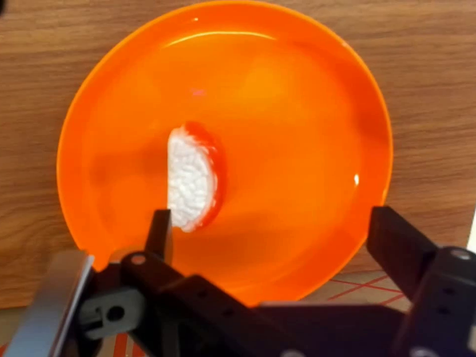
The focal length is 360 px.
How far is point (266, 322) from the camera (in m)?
0.079
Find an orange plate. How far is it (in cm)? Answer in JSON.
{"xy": [236, 66], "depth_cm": 20.0}
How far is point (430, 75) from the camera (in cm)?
21.2
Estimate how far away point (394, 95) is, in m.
0.215
